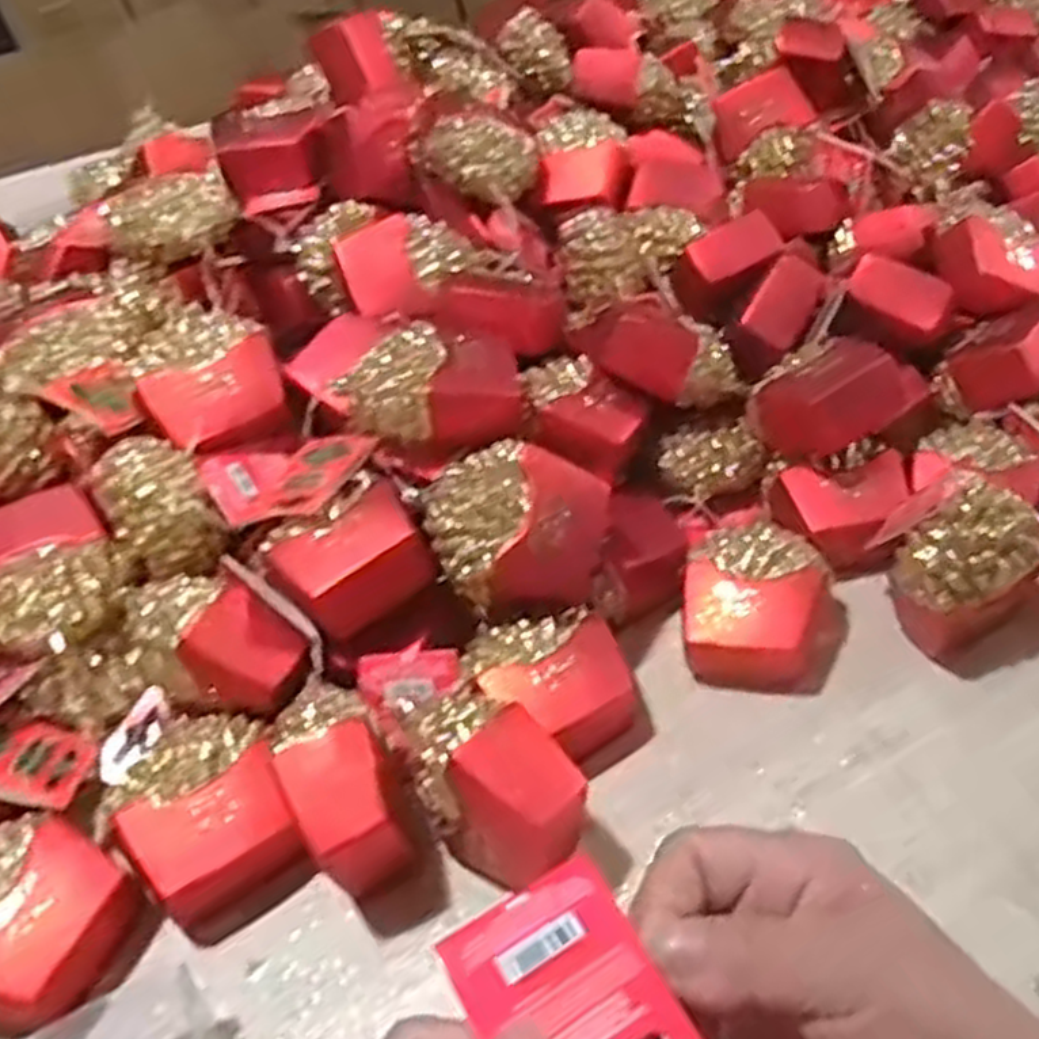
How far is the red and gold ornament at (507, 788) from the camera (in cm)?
40.5
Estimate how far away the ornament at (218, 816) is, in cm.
43.9
